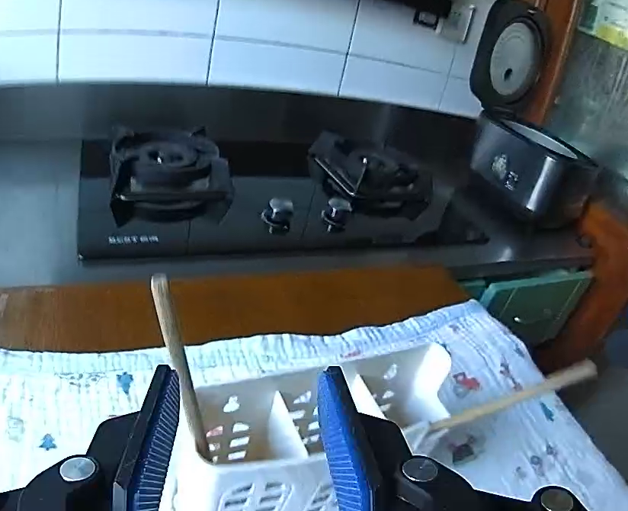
Query: Which is closer: the white utensil caddy at x=274, y=486, the spot at pixel x=6, y=64? Use a full sentence.
Result: Of the white utensil caddy at x=274, y=486 and the spot at pixel x=6, y=64, the lower depth value goes to the white utensil caddy at x=274, y=486.
Query: How far away does the spot at pixel x=277, y=184 sit from the point where this was shot (inches)? Use a full sentence.
Result: Seen from the camera, the spot at pixel x=277, y=184 lies at a depth of 35.1 inches.
Query: So is the spot at pixel x=354, y=509 further from the camera than 5 inches, would you say?
Result: No.
Query: Say which is more distant from the camera: the spot at pixel x=153, y=329 or the spot at pixel x=623, y=39. Use a full sentence.
Result: Of the two, the spot at pixel x=153, y=329 and the spot at pixel x=623, y=39, the farther is the spot at pixel x=623, y=39.
Query: Need depth of the spot at pixel x=617, y=411 from the camera. (Unit: inches) Use a full sentence.
Result: Measured from the camera, the spot at pixel x=617, y=411 is 55.0 inches away.
Query: Report the depth value at the spot at pixel x=110, y=449. (Unit: inches) Use a full sentence.
Result: The spot at pixel x=110, y=449 is at a depth of 3.2 inches.
Query: Straight-line distance, the spot at pixel x=617, y=411 to the spot at pixel x=623, y=39 (inches)? Use a full sentence.
Result: The spot at pixel x=617, y=411 and the spot at pixel x=623, y=39 sit about 48.7 inches from each other.
